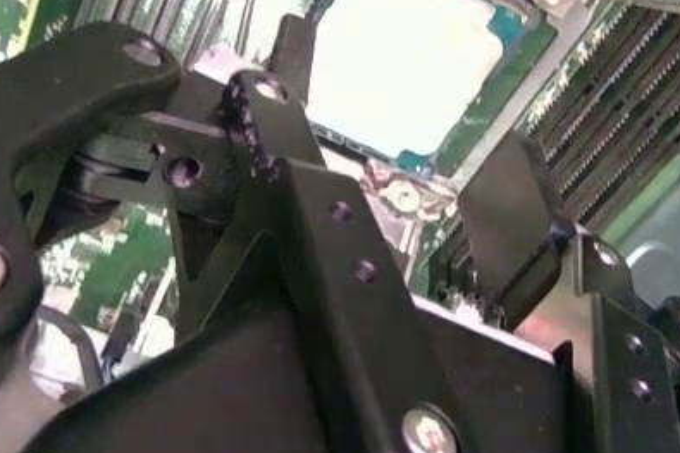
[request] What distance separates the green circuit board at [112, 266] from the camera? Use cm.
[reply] The range from the camera to the green circuit board at [112, 266] is 22.4 cm.
